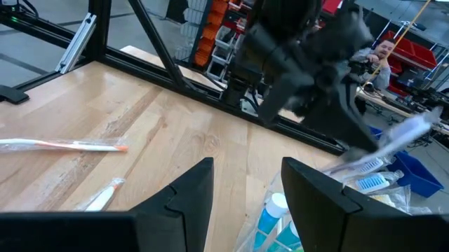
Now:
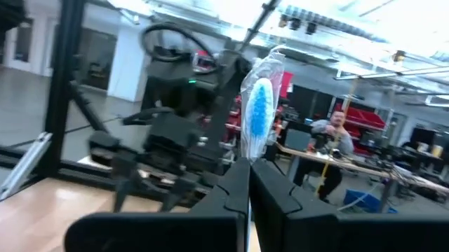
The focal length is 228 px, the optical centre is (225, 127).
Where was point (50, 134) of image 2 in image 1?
[95, 17]
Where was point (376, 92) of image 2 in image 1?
[443, 23]
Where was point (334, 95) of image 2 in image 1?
[390, 20]
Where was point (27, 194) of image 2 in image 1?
[80, 73]
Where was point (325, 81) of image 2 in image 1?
[386, 0]
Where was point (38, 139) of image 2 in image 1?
[86, 20]
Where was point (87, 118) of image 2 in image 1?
[131, 4]
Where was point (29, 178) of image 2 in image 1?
[79, 59]
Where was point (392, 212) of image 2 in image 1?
[402, 152]
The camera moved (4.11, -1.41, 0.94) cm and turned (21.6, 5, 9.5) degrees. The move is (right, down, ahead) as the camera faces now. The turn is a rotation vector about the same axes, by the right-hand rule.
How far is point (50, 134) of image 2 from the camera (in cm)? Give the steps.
Same point in image 1: (95, 17)
Lens distortion: small
Corrected for the turn = (95, 17) rotated by (-21.6, -5, -9.5) degrees = (71, 130)
Shift in x = 71 - 50 = 21 px
Pixels from centre = 71 - 225 = -154 px
Depth = (focal length · move right - pixels from centre · move ahead) / shift = (228 · 4.11 - (-154) · 0.94) / 21 = (937.08 - (-144.76)) / 21 = 1081.84 / 21 = 51.5 cm
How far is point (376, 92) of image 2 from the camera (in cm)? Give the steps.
Same point in image 1: (443, 23)
Lens distortion: small
Corrected for the turn = (443, 23) rotated by (-21.6, -5, -9.5) degrees = (378, 92)
Shift in x = 378 - 376 = 2 px, too small to triangulate
Depth ≈ 465.4 cm
